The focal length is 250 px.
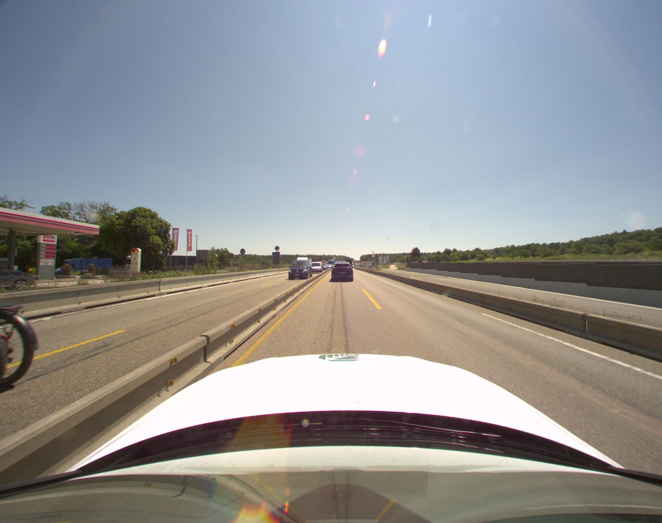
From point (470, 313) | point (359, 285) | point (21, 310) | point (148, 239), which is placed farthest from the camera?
point (148, 239)

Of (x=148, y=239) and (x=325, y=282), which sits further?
(x=148, y=239)

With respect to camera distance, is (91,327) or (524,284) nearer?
(91,327)

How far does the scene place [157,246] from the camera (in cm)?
3891

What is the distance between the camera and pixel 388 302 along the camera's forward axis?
9.54 m

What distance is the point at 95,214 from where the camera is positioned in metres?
52.8

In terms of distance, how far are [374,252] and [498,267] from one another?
3744 cm

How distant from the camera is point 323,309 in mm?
8054

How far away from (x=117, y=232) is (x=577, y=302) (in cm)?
6099

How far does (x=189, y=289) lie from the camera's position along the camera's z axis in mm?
15111

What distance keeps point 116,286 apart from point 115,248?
40252 mm

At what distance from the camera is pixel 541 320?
638cm

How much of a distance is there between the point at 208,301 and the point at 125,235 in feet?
130

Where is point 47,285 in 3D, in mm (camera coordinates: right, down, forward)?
(-3405, 302, 2929)

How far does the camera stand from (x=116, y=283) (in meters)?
9.98

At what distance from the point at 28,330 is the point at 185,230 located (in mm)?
50855

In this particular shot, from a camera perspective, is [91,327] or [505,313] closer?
[91,327]

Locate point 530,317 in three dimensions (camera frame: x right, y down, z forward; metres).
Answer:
(5.30, 1.55, 6.73)

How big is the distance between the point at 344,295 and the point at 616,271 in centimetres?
4364

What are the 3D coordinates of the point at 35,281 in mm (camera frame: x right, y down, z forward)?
(-3410, 244, 2814)

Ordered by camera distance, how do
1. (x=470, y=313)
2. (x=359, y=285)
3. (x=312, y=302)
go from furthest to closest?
1. (x=359, y=285)
2. (x=312, y=302)
3. (x=470, y=313)

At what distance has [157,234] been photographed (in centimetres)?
4058

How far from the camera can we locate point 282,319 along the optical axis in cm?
680
